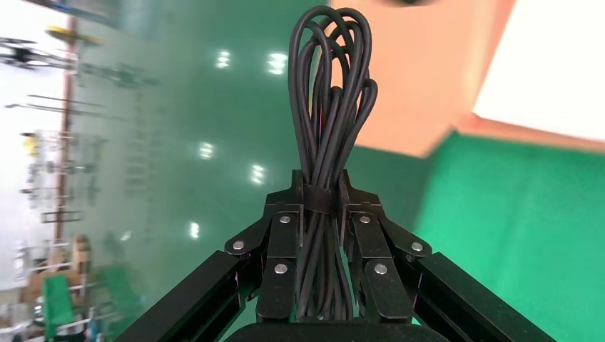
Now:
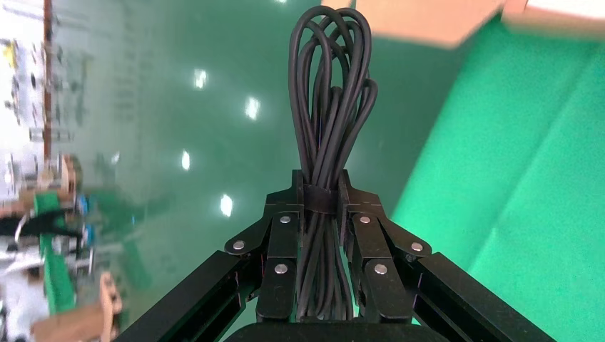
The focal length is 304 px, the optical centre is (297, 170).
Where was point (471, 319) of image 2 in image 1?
on the gripper
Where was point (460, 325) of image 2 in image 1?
on the gripper
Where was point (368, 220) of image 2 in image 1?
on the gripper
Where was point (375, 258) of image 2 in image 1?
on the gripper
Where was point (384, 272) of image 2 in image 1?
on the gripper
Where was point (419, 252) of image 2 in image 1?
on the gripper
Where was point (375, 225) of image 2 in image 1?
on the gripper
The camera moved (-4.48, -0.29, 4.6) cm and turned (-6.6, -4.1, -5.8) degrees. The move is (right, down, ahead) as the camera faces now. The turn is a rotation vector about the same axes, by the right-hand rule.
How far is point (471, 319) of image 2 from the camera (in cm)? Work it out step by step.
In image 1: it moves with the camera, so can't triangulate
Depth by eye ≈ 8.2 cm
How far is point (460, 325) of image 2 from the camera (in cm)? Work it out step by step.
In image 1: it moves with the camera, so can't triangulate
Depth by eye ≈ 8.6 cm
